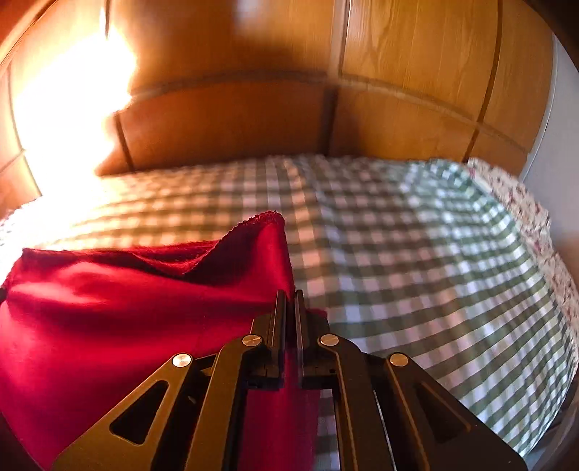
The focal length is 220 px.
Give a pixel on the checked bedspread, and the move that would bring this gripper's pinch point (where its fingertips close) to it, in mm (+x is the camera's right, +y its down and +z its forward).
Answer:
[434,253], offset (168, -23, 94)

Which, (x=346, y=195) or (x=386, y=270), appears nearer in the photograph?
(x=386, y=270)

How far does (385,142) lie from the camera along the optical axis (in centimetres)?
37.6

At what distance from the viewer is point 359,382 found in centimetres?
5.4

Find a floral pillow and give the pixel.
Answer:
[524,210]

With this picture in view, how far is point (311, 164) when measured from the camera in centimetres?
33.7

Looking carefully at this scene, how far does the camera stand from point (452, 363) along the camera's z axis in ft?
0.442

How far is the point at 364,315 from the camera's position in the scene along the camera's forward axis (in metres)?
0.172

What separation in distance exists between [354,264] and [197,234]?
0.529ft

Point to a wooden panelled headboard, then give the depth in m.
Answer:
(235,119), 0.328 m

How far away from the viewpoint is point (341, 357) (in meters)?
0.066

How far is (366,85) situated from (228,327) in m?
0.401

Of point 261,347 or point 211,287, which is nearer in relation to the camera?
point 261,347

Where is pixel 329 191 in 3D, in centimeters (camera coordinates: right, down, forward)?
(5.1, -6.5, 28.0)

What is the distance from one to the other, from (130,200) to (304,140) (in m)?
0.301

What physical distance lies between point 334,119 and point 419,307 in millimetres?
323

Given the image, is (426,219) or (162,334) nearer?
(162,334)

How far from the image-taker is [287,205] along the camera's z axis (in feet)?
0.830

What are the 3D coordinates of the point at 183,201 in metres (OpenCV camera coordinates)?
(-0.130, -0.050, 0.250)

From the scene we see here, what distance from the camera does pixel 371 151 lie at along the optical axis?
390mm
